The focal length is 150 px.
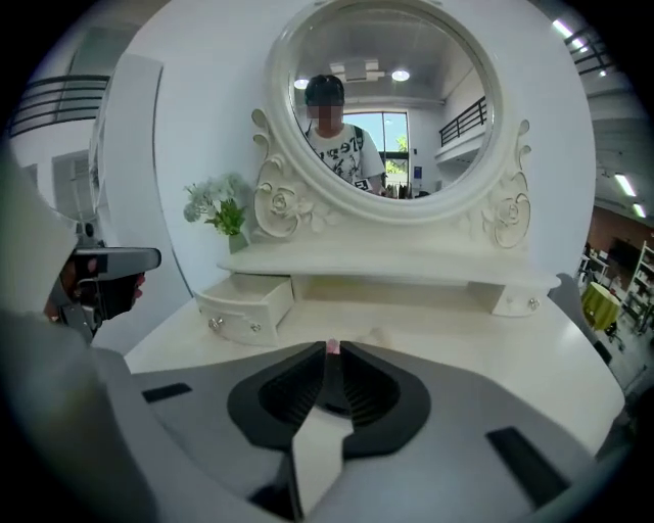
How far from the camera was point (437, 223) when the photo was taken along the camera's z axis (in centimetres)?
26.4

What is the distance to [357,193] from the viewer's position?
0.900ft

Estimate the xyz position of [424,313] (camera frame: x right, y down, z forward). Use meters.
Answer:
(0.176, 0.088, 0.253)

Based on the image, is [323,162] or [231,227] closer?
[323,162]

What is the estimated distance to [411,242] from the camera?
295 millimetres

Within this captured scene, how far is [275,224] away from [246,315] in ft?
0.768

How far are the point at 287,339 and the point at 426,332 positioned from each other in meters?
0.222

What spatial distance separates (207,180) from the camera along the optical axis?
246 millimetres

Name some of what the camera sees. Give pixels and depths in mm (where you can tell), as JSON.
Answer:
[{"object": "oval mirror", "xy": [383, 102]}, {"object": "raised shelf", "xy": [389, 268], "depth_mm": 223}]

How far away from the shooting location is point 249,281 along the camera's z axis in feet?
0.992

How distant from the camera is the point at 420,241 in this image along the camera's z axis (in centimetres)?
29.0

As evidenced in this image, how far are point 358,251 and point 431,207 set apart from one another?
0.167 m

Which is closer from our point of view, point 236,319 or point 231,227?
point 236,319

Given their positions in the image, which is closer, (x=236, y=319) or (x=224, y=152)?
(x=236, y=319)

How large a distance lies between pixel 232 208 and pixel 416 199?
406 millimetres

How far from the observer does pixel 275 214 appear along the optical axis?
1.056 ft

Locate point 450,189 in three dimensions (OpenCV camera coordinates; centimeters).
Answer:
(24.1, -15.2, 24.3)

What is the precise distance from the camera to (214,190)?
0.247 m
